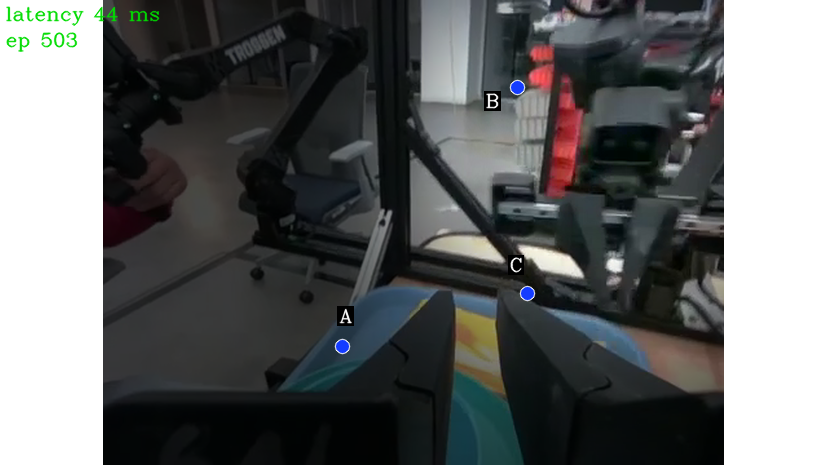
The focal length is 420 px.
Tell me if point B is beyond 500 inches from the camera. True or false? False
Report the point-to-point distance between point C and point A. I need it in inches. 9.9 inches
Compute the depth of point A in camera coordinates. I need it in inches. 19.4 inches
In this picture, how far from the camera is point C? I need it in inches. 22.0 inches
